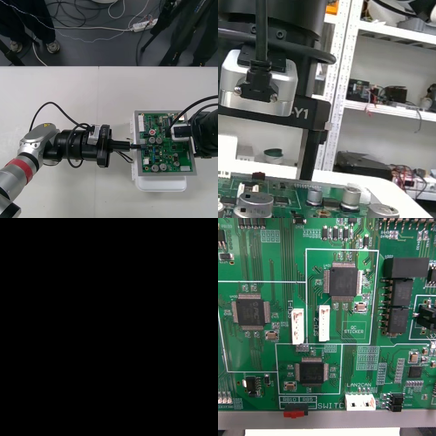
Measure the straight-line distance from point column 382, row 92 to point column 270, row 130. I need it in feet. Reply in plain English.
Around 3.3 feet, point to point.
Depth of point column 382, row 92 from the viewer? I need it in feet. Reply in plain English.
Point column 382, row 92 sits about 9.7 feet away.
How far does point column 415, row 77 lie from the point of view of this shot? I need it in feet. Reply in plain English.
About 10.1 feet.
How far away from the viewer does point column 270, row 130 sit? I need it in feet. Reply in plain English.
Point column 270, row 130 sits about 8.9 feet away.
